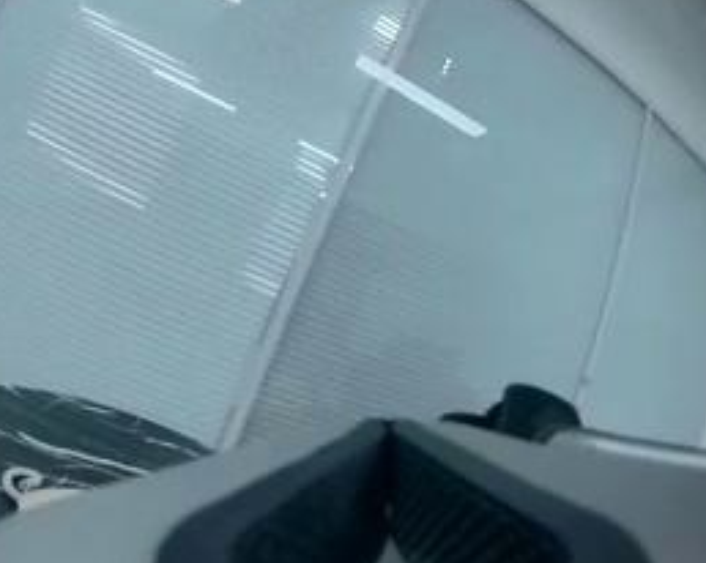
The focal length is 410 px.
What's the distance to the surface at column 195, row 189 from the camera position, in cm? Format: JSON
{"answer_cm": 96.8}

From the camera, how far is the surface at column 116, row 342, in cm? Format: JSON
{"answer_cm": 93.8}

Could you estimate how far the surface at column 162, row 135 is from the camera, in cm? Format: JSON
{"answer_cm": 93.0}

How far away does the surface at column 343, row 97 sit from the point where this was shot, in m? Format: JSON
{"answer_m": 1.058}

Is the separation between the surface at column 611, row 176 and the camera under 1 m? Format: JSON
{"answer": false}

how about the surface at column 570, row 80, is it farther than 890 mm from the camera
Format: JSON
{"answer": true}

